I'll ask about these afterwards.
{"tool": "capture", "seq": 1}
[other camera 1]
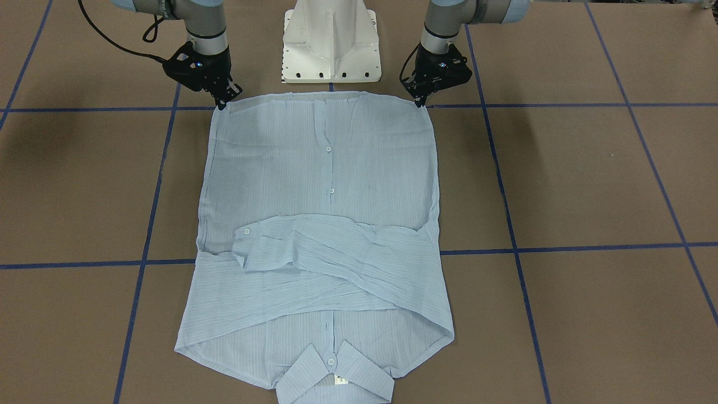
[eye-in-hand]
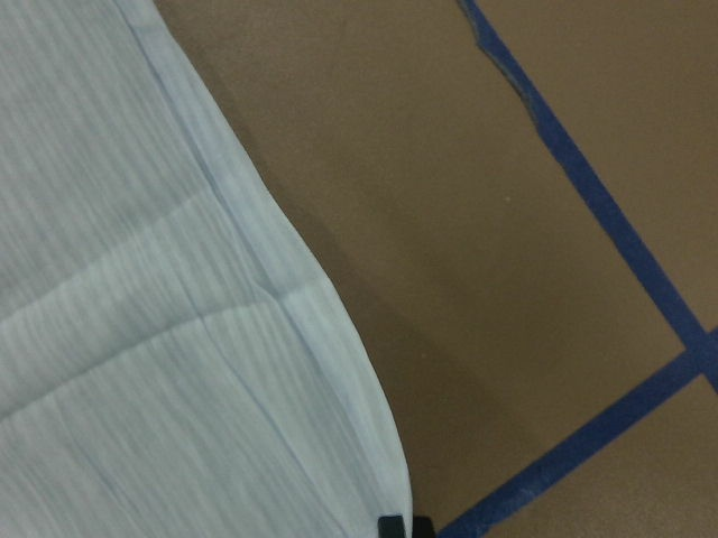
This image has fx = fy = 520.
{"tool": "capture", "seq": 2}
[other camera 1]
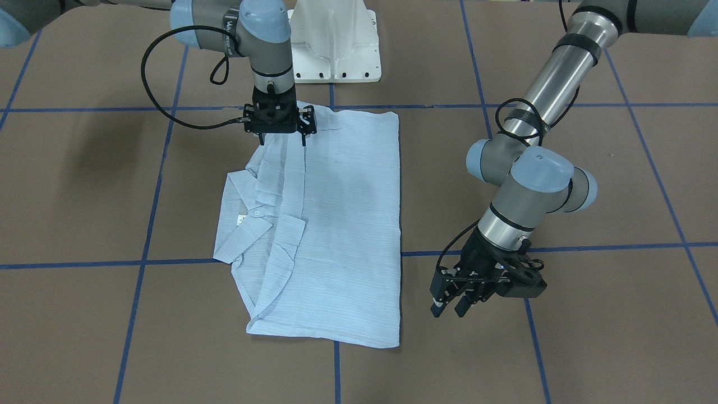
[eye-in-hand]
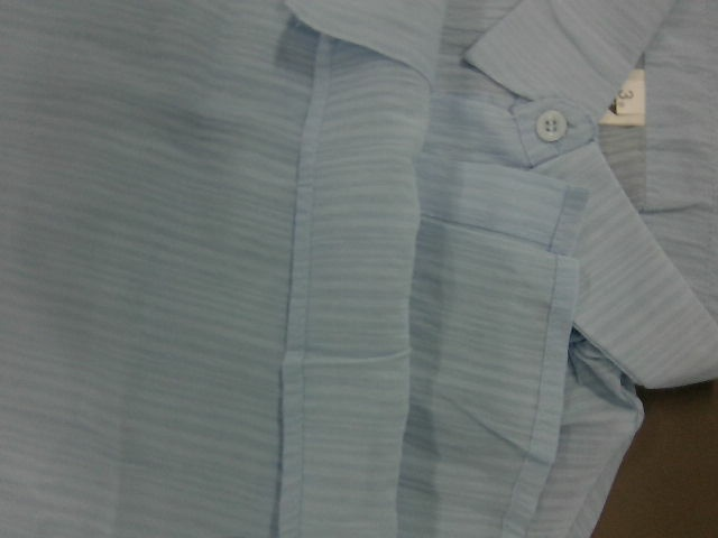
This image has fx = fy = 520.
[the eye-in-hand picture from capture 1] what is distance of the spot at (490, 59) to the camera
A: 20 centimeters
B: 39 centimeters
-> A
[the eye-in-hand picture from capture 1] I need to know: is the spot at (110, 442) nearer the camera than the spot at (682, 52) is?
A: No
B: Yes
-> B
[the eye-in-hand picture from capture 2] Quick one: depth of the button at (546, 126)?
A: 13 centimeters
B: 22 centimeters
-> B
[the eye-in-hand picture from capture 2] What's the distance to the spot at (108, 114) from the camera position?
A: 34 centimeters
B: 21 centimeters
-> B
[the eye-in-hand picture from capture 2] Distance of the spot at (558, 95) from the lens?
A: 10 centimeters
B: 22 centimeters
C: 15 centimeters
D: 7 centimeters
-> B
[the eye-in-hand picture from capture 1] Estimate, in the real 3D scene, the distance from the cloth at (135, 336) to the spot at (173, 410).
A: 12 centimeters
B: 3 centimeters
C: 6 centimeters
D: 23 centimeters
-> B
